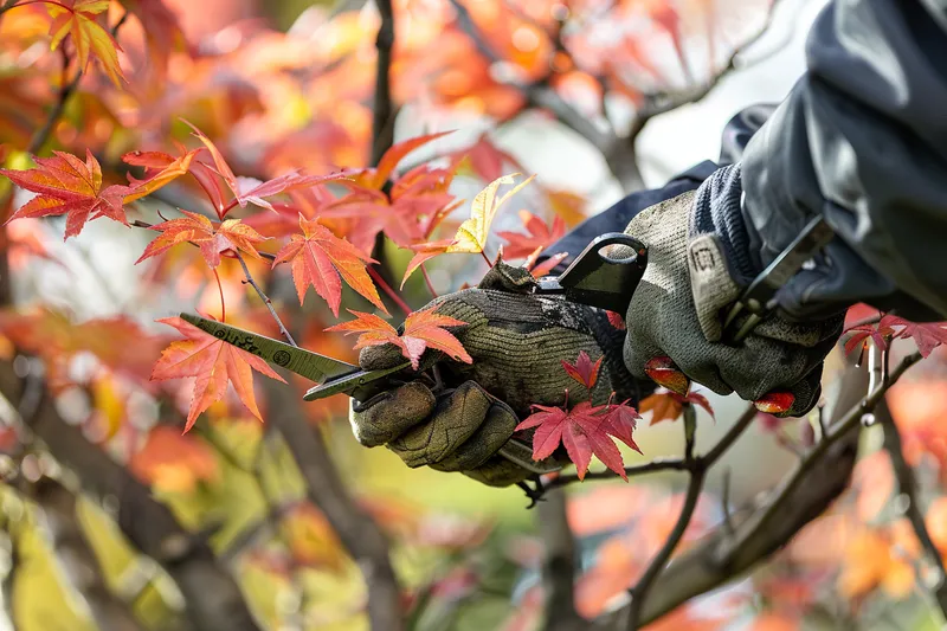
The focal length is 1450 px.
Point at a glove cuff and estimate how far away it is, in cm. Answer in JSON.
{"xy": [719, 249], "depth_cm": 59.4}
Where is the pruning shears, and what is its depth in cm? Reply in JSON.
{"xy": [362, 385], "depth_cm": 62.6}
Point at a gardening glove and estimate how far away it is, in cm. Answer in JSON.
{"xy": [490, 380], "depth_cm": 66.7}
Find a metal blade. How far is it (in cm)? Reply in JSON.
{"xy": [276, 352], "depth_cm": 61.4}
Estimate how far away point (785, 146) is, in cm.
56.7
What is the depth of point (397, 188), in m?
0.72
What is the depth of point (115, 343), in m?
0.98
